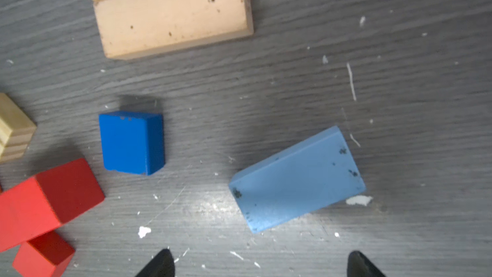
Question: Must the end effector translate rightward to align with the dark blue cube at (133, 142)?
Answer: no

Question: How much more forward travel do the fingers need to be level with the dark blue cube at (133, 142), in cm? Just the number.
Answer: 4.3

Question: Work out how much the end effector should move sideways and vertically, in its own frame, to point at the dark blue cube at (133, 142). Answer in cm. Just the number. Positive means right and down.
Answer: [-6.8, -3.0]

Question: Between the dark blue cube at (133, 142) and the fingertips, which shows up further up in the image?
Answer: the dark blue cube at (133, 142)

